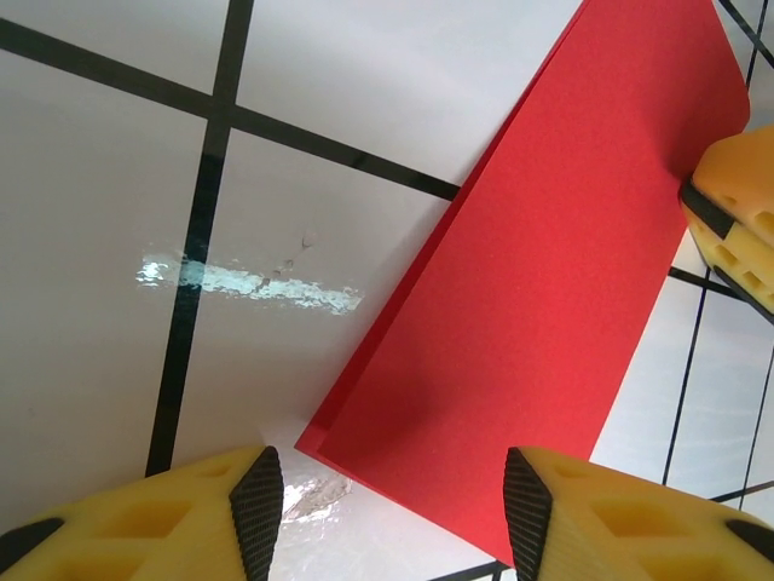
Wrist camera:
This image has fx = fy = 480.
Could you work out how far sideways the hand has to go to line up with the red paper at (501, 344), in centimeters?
2.9 cm right
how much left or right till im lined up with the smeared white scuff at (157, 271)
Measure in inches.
1.5 in left
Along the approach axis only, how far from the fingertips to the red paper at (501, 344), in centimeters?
About 3.8 cm
